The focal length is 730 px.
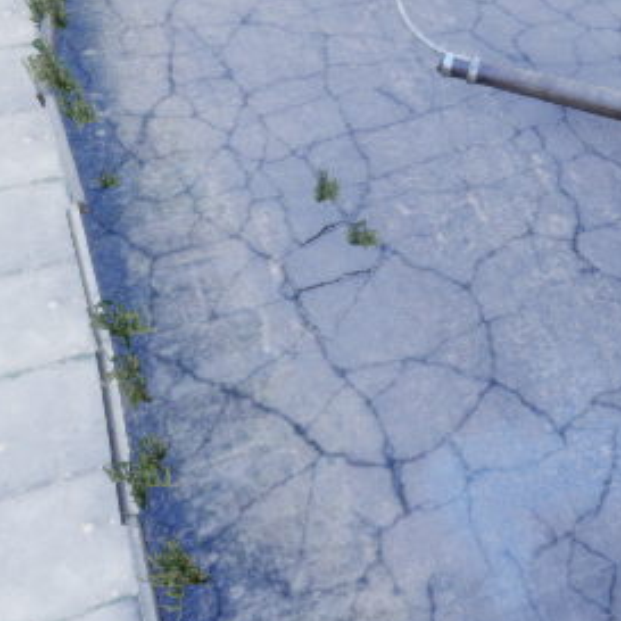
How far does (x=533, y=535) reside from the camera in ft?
16.9

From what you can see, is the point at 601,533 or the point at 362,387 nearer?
the point at 601,533

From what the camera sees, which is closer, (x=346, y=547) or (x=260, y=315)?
(x=346, y=547)

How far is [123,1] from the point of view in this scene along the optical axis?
8949 mm

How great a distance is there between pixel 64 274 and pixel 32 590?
104 inches

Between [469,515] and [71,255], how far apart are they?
4081 mm

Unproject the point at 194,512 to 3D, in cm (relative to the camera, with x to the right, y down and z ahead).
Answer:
(-78, 147, 549)

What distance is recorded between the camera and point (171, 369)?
6.19 meters

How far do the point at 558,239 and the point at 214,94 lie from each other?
3867mm

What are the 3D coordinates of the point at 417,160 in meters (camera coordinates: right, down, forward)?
(1.12, -1.51, 7.37)

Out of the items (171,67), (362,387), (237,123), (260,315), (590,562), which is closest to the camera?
(590,562)

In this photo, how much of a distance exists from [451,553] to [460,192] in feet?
11.7

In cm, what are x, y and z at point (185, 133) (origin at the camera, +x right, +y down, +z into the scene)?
(-114, -174, 772)

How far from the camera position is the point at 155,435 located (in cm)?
554

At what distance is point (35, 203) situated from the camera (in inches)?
286

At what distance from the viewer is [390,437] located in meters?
5.69

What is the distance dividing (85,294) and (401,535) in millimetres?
3335

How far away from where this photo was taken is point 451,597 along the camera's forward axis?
195 inches

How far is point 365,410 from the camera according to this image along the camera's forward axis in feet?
19.2

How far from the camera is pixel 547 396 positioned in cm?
577

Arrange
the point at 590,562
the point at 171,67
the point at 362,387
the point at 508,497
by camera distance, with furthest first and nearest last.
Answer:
the point at 171,67
the point at 362,387
the point at 508,497
the point at 590,562

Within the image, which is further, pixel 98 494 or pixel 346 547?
pixel 98 494

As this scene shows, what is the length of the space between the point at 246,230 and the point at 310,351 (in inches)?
56.2
